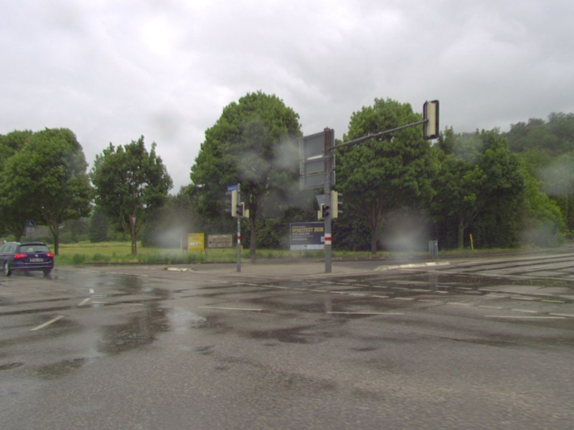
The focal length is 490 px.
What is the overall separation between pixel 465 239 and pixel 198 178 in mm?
25826

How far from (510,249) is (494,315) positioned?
36576 millimetres

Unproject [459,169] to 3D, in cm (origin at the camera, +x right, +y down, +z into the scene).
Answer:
(1404, -356, 3966)

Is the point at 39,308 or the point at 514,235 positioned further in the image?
the point at 514,235

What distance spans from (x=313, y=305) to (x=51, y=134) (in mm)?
39243

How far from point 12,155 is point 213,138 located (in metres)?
24.4

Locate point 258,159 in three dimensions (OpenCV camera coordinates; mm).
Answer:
(-1974, -3676, 33659)

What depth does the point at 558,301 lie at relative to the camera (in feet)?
37.1

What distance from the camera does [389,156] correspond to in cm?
3452

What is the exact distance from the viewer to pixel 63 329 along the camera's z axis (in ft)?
132

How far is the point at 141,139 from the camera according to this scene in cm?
3772

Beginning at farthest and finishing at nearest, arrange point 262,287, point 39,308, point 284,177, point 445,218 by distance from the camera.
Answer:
point 445,218 > point 284,177 > point 262,287 > point 39,308

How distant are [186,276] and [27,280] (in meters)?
6.29

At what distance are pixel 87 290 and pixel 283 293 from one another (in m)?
6.33

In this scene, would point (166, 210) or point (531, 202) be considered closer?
point (166, 210)

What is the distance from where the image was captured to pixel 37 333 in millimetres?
39553

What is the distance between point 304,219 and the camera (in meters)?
60.3

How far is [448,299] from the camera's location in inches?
461

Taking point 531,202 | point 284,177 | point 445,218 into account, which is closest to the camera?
point 284,177

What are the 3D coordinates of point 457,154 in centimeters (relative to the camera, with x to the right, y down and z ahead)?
(1445, -499, 4137)

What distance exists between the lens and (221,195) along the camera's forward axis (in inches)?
1500

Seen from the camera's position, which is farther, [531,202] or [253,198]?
[531,202]

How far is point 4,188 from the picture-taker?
41.7 metres
